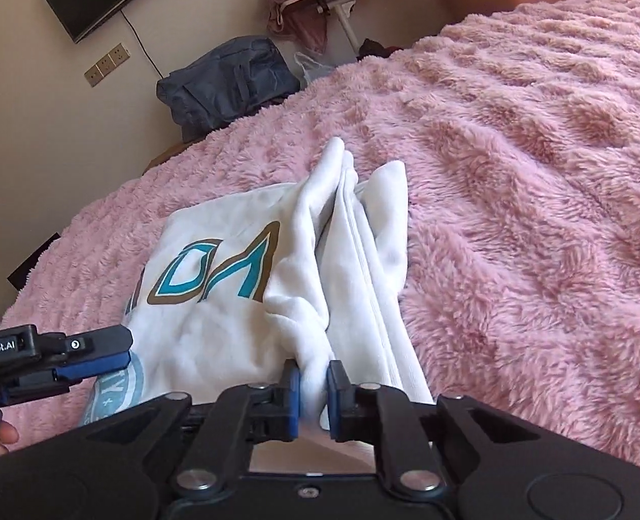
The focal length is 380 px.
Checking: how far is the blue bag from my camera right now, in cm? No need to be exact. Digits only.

131

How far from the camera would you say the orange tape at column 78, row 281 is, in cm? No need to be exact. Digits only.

Not in this picture

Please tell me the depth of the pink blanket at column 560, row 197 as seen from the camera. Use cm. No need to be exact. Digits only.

21

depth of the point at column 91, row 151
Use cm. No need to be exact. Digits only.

162

